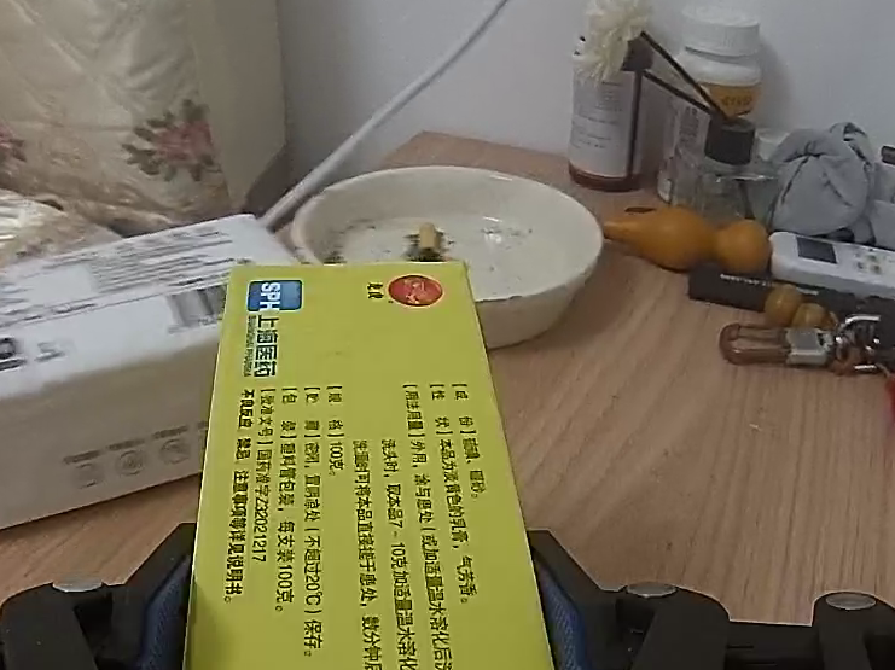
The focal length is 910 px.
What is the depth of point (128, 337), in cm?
27.3
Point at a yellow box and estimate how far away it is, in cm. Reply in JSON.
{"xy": [368, 636], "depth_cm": 10.8}
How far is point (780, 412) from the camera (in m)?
0.327
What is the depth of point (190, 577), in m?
0.117
